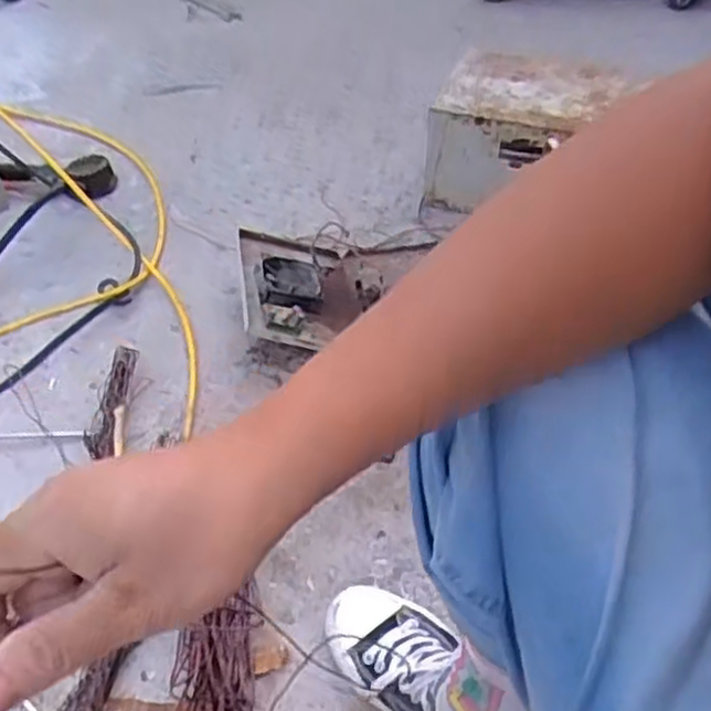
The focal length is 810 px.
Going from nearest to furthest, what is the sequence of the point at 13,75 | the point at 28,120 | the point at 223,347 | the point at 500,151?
the point at 223,347 < the point at 500,151 < the point at 28,120 < the point at 13,75

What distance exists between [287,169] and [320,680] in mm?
907

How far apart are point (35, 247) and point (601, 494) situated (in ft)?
3.446

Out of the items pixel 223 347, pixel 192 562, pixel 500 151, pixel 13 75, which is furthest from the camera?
pixel 13 75

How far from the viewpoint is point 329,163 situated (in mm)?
1428

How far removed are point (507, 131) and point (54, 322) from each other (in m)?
0.673

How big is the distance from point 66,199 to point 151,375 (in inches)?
14.23

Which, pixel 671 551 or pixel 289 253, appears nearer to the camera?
pixel 671 551

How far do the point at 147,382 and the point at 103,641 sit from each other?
0.776m

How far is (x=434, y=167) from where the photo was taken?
125.0 cm

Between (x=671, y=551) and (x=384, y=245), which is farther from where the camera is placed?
(x=384, y=245)

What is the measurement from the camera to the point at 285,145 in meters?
1.439

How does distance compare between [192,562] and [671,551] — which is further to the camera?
[671,551]

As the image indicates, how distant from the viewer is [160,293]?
1.119m

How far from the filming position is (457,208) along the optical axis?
131.7 cm

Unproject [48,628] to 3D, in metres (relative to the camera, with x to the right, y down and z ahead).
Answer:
(-0.101, 0.090, 0.264)

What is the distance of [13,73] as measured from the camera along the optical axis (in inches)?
61.21

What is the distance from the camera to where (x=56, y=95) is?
1.525 m

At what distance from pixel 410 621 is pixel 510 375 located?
467 millimetres

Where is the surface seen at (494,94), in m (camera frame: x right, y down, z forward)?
(0.200, -0.375, 1.198)

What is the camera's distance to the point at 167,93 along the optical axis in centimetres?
150.0

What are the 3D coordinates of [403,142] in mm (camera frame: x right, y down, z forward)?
(81, -354, 1388)

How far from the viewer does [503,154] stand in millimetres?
1225
